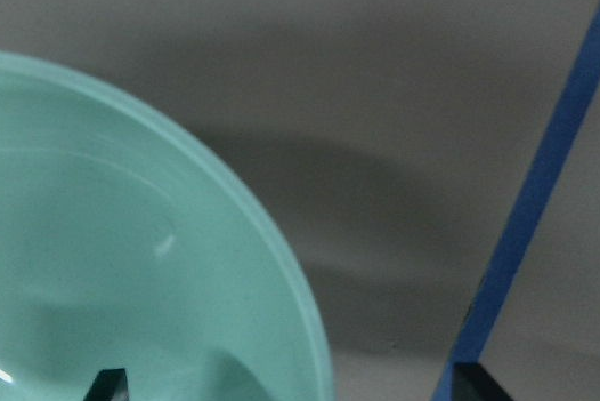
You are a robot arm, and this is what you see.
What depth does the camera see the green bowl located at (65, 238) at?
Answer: It's about 0.166 m away.
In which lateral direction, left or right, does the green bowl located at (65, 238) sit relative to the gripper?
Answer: Hmm, left.
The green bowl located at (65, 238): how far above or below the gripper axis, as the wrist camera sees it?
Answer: Moving 0.041 m up aligns it.
